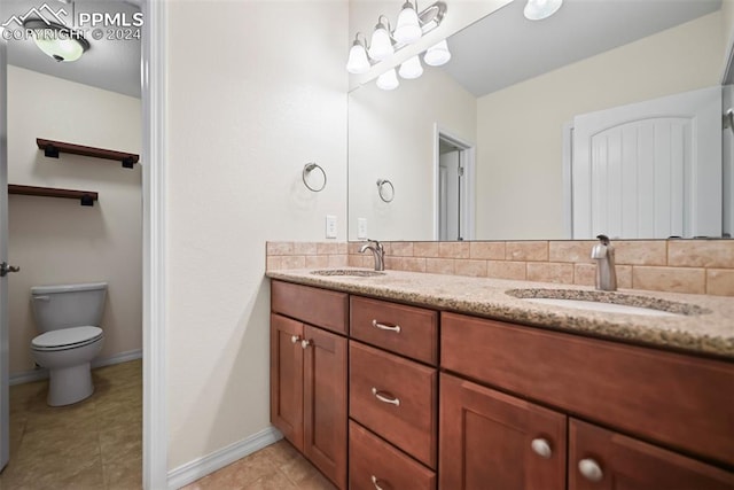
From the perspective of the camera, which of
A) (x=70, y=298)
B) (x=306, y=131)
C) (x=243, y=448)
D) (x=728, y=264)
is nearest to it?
(x=728, y=264)

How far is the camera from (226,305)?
141 cm

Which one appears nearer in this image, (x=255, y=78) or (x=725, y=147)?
(x=725, y=147)

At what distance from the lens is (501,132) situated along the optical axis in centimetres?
134

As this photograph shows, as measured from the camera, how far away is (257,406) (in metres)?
1.52

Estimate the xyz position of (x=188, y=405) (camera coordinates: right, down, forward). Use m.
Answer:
(-0.77, 0.69, 1.31)

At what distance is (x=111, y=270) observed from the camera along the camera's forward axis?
102 inches

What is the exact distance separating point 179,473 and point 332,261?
1.17 meters

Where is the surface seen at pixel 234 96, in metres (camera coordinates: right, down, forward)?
(-0.63, -0.70, 1.45)

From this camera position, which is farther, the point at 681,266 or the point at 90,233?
the point at 90,233

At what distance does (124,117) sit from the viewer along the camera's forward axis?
2682mm

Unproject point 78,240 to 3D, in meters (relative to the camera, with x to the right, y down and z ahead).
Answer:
(-2.32, -0.04, 2.46)

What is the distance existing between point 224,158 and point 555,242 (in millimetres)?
1443

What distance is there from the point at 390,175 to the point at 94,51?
2199 millimetres

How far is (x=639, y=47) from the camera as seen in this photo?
98cm

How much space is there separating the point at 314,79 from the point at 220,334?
1.46m

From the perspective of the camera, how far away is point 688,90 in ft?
2.99

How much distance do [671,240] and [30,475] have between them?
259 centimetres

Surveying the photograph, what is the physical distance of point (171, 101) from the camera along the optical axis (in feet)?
4.17

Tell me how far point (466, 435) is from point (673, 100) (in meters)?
1.16

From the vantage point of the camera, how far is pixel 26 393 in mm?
2076

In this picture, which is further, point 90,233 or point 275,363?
point 90,233

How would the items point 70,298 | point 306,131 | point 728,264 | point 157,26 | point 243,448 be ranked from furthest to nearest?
point 70,298 → point 306,131 → point 243,448 → point 157,26 → point 728,264
